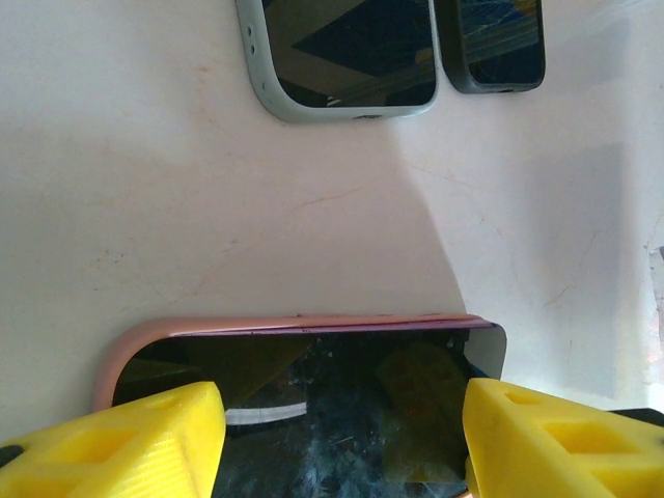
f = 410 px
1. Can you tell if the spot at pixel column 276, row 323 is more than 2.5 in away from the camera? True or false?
true
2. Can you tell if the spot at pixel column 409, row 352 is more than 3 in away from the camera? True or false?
true
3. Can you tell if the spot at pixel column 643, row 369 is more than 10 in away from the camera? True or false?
true
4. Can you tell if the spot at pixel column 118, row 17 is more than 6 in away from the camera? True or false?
false
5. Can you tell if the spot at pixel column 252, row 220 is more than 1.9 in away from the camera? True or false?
true
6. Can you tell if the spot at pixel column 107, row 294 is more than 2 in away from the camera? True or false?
true
